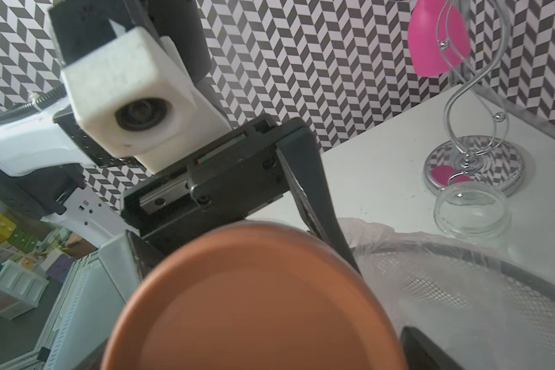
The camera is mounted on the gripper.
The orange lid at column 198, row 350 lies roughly 0.024 meters from the fingertips.
